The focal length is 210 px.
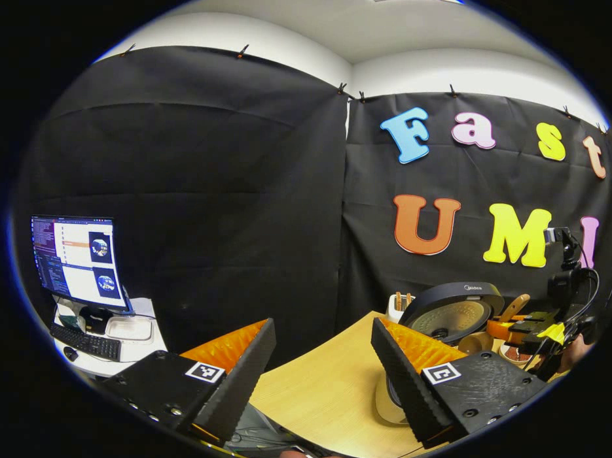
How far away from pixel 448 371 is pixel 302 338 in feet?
3.65

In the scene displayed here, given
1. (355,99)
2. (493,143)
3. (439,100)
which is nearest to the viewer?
(493,143)

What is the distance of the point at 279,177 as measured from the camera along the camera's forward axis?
2.703 feet

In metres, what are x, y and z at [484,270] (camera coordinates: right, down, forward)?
(0.754, 0.201, 0.639)

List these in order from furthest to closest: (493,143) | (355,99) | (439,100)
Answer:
1. (355,99)
2. (439,100)
3. (493,143)

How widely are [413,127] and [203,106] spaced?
37.27 inches

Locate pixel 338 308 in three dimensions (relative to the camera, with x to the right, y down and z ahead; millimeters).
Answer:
(175, 519, 1115)

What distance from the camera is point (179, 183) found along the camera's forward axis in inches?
22.68

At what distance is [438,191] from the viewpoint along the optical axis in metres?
0.79

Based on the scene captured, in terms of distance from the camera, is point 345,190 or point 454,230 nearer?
point 454,230

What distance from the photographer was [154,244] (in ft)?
1.82

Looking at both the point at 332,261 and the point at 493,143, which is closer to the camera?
the point at 493,143

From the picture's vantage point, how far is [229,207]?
71.4 centimetres

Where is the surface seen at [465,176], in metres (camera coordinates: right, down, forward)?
(0.697, -0.277, 0.701)

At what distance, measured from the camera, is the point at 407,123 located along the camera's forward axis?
2.797ft

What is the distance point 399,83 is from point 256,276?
1.49 m

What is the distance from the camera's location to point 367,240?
1002 millimetres

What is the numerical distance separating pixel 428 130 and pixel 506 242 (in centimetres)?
70.4

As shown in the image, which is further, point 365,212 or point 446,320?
point 365,212

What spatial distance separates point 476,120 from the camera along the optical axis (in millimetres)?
605

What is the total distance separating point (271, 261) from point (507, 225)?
1037mm

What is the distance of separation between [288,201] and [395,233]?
52.4 cm

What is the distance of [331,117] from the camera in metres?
0.95
